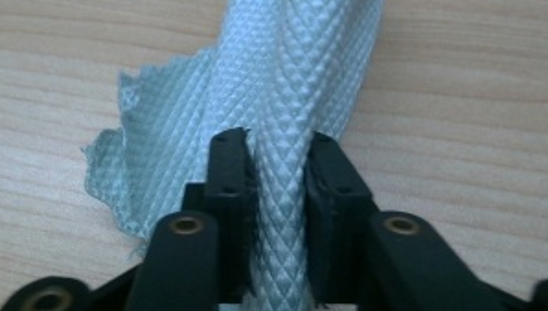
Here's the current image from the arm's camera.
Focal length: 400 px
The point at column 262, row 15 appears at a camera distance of 110 mm.
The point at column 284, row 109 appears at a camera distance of 86 mm.
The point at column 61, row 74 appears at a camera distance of 135 mm.
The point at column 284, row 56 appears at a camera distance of 86 mm.
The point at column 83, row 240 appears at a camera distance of 116 mm.
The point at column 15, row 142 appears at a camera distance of 125 mm.
